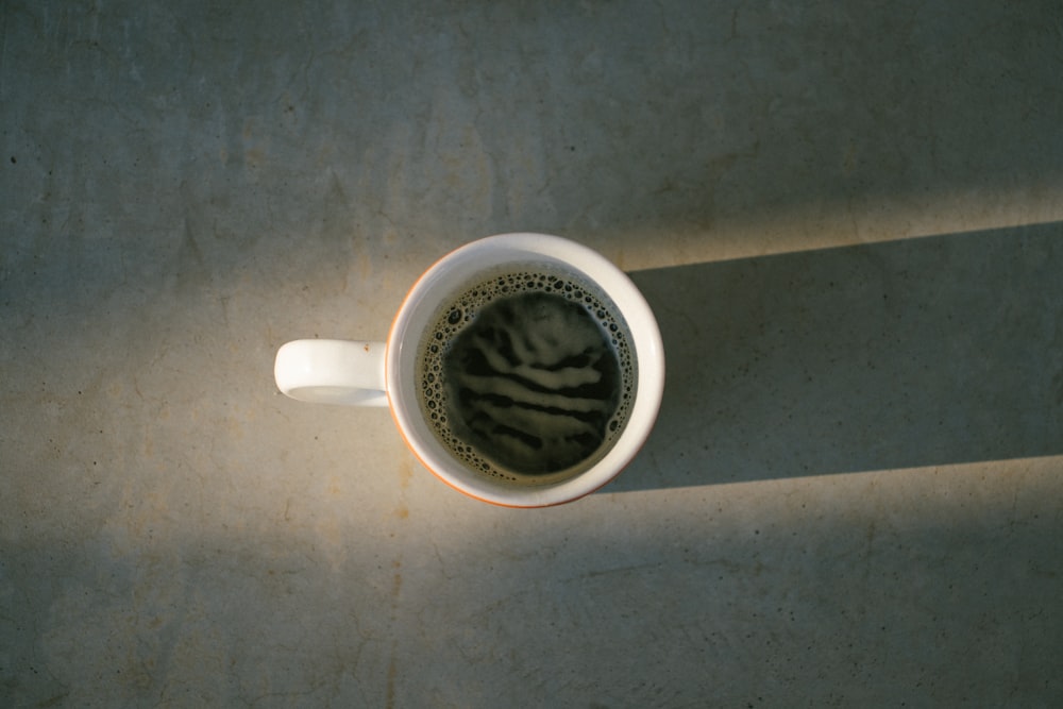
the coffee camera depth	36cm
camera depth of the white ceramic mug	33cm
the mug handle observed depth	32cm
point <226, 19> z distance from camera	41cm
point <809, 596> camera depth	39cm
